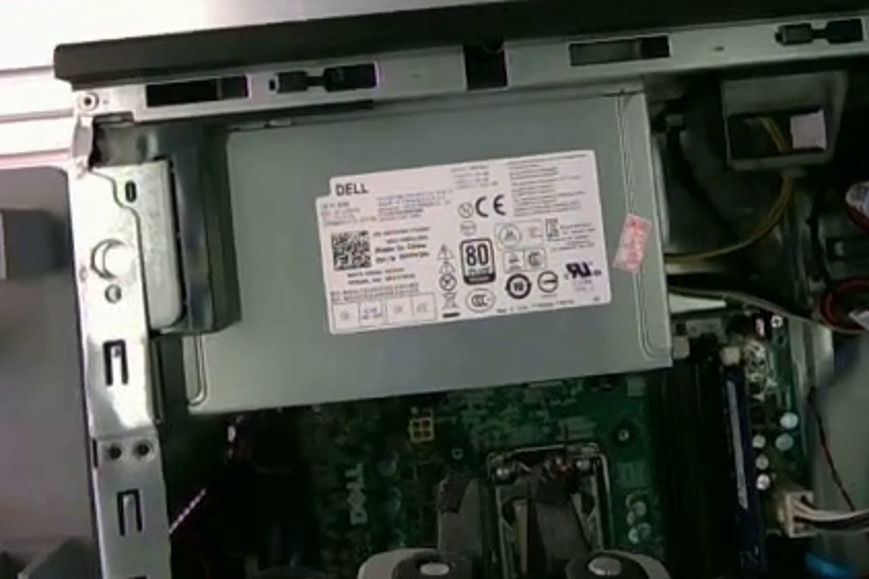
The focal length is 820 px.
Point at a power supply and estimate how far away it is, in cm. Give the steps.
Position in the image: (433, 256)
Opposite edges: (237, 265), (655, 223)
Size in the image = √((655 − 237)² + (265 − 223)²) = 420 px
Actual size ≈ 11.6 cm
Depth = focal length × actual size ÷ size in the image = 820 × 11.6 ÷ 420 = 22.6 cm
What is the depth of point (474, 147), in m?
0.23
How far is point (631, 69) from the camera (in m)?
0.22
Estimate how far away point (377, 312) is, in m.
0.22
